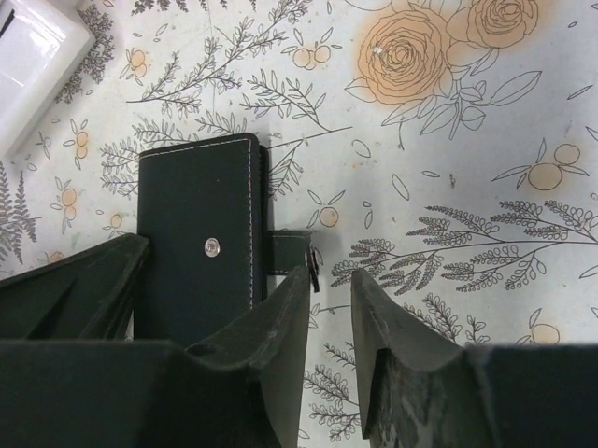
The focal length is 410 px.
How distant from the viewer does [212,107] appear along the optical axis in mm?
213

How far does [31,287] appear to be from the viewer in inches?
7.73

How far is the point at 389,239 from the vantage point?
170mm

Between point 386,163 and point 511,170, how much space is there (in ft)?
0.163

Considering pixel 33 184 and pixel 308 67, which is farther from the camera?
pixel 33 184

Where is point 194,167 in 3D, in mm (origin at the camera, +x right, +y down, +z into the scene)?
(-49, -27, 197)

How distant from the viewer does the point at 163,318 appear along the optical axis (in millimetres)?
203

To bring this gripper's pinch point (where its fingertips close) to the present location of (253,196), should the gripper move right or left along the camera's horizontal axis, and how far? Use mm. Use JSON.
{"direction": "left", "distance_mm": 31}

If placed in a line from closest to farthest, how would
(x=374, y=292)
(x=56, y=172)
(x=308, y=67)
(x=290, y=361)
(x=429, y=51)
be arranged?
(x=290, y=361)
(x=374, y=292)
(x=429, y=51)
(x=308, y=67)
(x=56, y=172)

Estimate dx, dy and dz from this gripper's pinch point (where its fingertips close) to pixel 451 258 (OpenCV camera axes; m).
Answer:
(0.050, -0.006, 0.010)

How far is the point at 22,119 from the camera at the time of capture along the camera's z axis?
9.25 inches

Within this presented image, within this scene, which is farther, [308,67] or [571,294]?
[308,67]

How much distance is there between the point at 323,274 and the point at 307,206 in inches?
1.26

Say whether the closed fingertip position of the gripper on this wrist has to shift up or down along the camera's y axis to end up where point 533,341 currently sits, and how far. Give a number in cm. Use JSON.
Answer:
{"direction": "down", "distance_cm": 2.4}

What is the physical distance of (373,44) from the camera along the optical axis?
17.6 cm

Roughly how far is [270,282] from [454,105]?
0.111m

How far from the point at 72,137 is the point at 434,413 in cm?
27.4

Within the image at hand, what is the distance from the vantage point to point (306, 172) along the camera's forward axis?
0.617 feet

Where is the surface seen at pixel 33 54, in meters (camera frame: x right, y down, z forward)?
(-0.136, -0.087, 0.218)

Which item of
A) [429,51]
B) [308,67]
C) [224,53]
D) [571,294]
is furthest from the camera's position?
[224,53]

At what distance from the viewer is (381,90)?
174 millimetres

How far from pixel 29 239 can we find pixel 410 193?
0.802ft

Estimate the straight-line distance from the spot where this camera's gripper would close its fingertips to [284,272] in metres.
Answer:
0.038

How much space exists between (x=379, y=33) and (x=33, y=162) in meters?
0.233

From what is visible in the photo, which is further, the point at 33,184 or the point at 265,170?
the point at 33,184

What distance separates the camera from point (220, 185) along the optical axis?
0.190 meters

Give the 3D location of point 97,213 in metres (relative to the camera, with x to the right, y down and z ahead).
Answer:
(-0.117, -0.006, 0.246)
